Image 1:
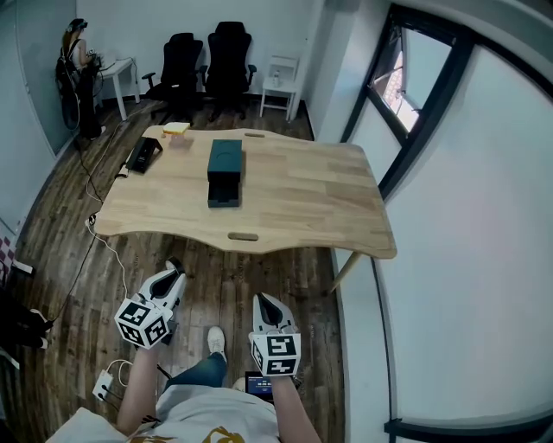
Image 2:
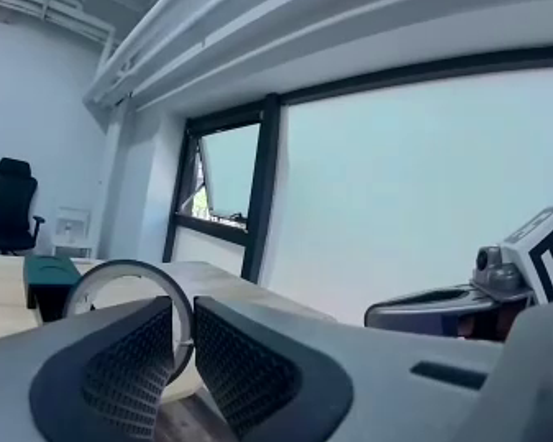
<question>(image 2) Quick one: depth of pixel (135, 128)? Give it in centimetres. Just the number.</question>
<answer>221</answer>
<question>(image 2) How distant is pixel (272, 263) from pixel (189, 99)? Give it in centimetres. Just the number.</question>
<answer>130</answer>
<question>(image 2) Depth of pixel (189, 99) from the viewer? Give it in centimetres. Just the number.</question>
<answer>160</answer>
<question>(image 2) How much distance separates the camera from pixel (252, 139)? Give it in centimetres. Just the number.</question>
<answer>178</answer>
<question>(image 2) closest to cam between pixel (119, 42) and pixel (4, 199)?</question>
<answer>pixel (4, 199)</answer>
